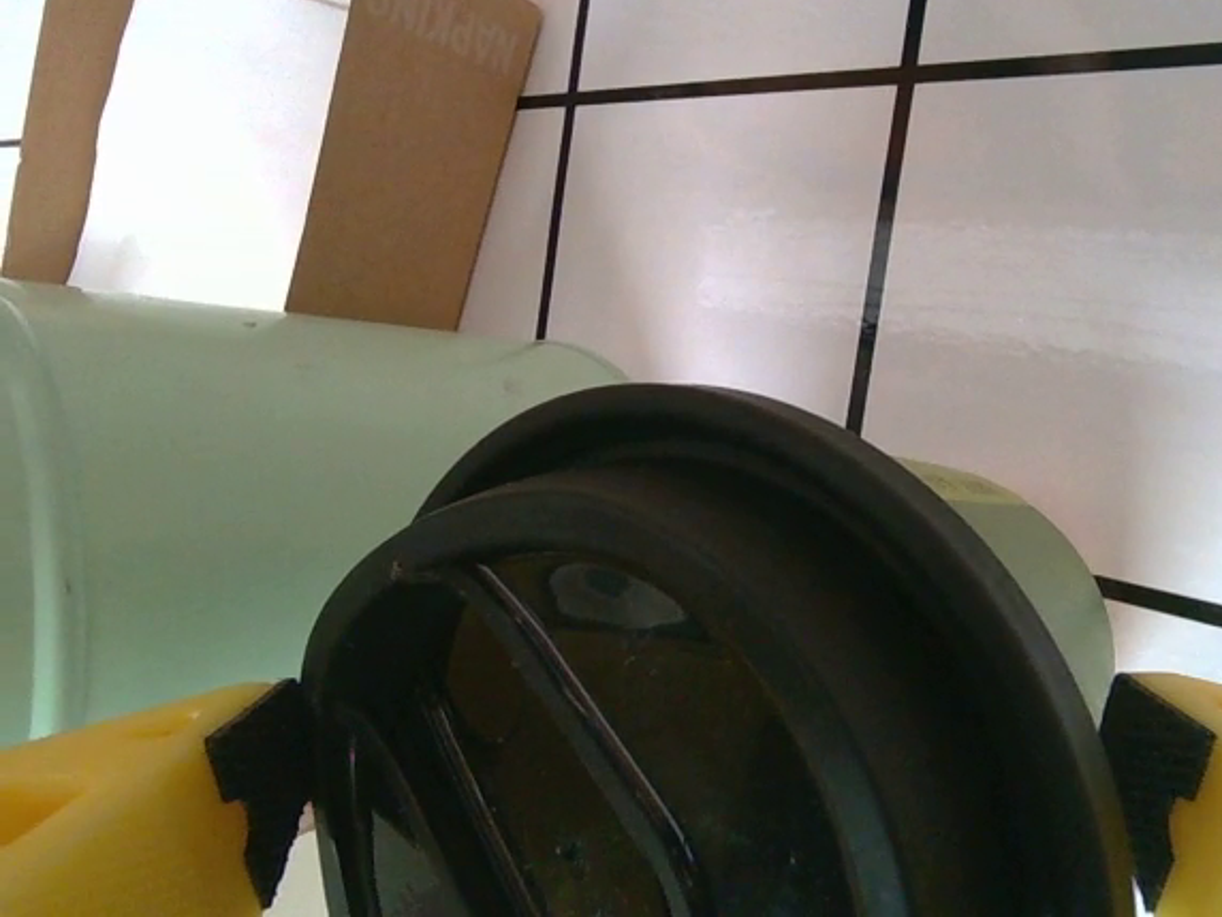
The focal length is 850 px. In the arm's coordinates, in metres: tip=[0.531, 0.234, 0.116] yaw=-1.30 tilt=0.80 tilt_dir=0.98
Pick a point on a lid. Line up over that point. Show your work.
Lid: pixel (706, 640)
Where the gripper would land: (701, 724)
Offset right in the picture ≈ 0.016 m
Offset up in the picture ≈ 0.013 m
Picture right, in the arm's axes = (cos(yaw), sin(yaw)) = (cos(-1.30), sin(-1.30)) = (0.267, -0.964)
Picture up, in the arm's axes = (-sin(yaw), cos(yaw)) = (0.964, 0.267)
Move = offset right * picture right + offset up * picture up = 0.016 * (0.267, -0.964) + 0.013 * (0.964, 0.267) = (0.017, -0.012) m
Goal = tip + move = (0.531, 0.234) + (0.017, -0.012) = (0.548, 0.222) m
Length of the move = sqrt(0.017^2 + (-0.012)^2) = 0.021 m
Lined up before the move (within 0.02 m)? 0.021 >= 0.02, so no
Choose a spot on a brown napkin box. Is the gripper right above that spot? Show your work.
Brown napkin box: pixel (406, 127)
Where the gripper would land: (701, 724)
Offset right in the picture ≈ -0.127 m
Offset up in the picture ≈ 0.126 m
Picture right, in the arm's axes = (cos(yaw), sin(yaw)) = (cos(-1.30), sin(-1.30)) = (0.267, -0.964)
Picture up, in the arm's axes = (-sin(yaw), cos(yaw)) = (0.964, 0.267)
Move = offset right * picture right + offset up * picture up = -0.127 * (0.267, -0.964) + 0.126 * (0.964, 0.267) = (0.088, 0.156) m
Goal = tip + move = (0.531, 0.234) + (0.088, 0.156) = (0.619, 0.390) m
Length of the move = sqrt(0.088^2 + 0.156^2) = 0.179 m
Lined up (within 0.02 m)? 0.179 >= 0.02, so no
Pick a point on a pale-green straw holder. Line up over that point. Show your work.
Pale-green straw holder: pixel (214, 490)
Where the gripper would land: (701, 724)
Offset right in the picture ≈ -0.075 m
Offset up in the picture ≈ 0.027 m
Picture right, in the arm's axes = (cos(yaw), sin(yaw)) = (cos(-1.30), sin(-1.30)) = (0.267, -0.964)
Picture up, in the arm's axes = (-sin(yaw), cos(yaw)) = (0.964, 0.267)
Move = offset right * picture right + offset up * picture up = -0.075 * (0.267, -0.964) + 0.027 * (0.964, 0.267) = (0.006, 0.080) m
Goal = tip + move = (0.531, 0.234) + (0.006, 0.080) = (0.537, 0.314) m
Length of the move = sqrt(0.006^2 + 0.080^2) = 0.080 m
Lined up before the move (within 0.02 m)? 0.080 >= 0.02, so no
